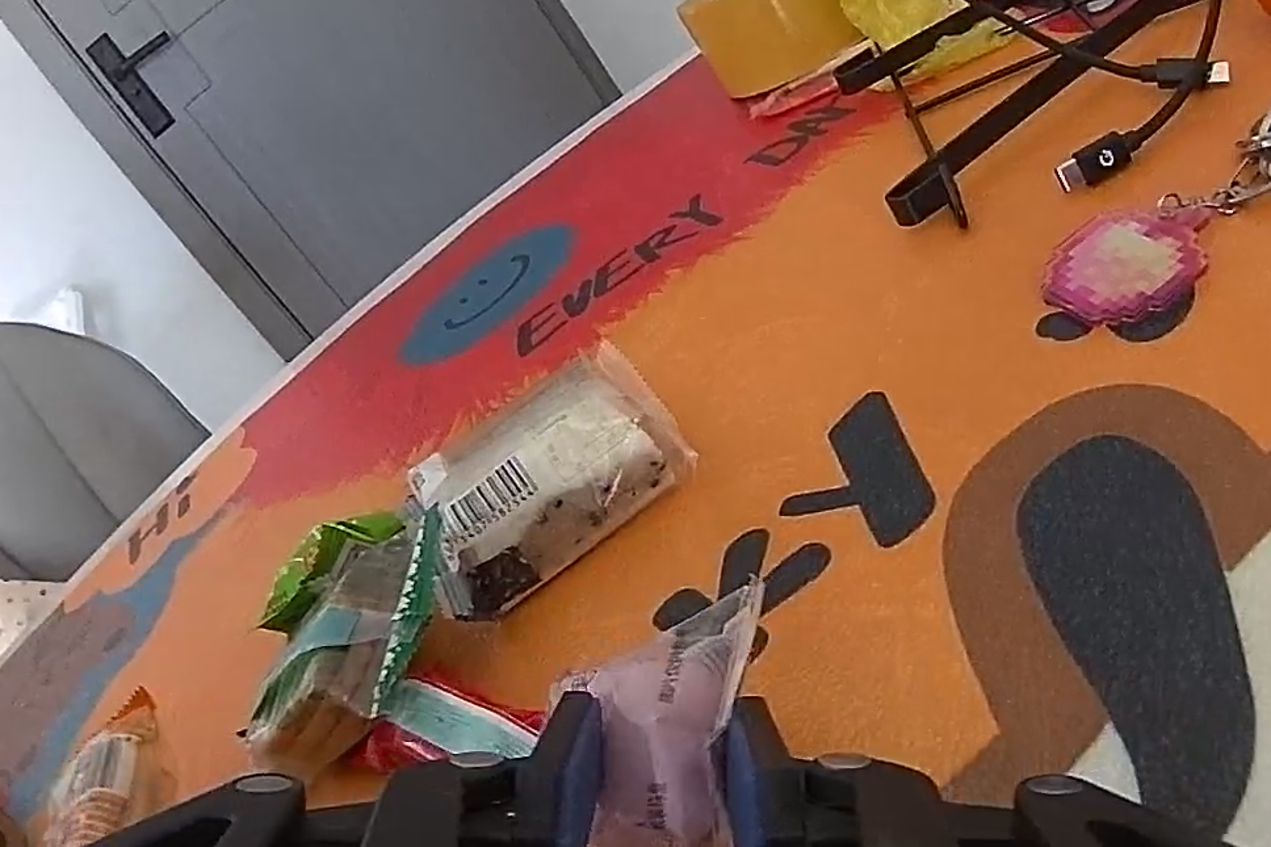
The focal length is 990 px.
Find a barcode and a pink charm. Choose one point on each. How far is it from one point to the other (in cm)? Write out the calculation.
Barcode: at (503, 489), depth ≈ 23.9 cm
Pink charm: at (1131, 264), depth ≈ 21.2 cm
Difference in the image plane ≈ 16.0 cm
Depth difference = 23.9 - 21.2 = 2.7 cm
Straight-line distance = √(difference in the image plane² + depth difference²) = √(16.0² + 2.7²) = 16.2 cm
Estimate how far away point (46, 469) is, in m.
0.858
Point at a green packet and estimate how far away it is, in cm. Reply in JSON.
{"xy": [285, 602], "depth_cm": 26.1}
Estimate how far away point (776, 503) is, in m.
0.225
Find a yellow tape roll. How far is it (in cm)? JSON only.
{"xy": [774, 21], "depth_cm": 39.6}
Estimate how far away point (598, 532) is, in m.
0.248
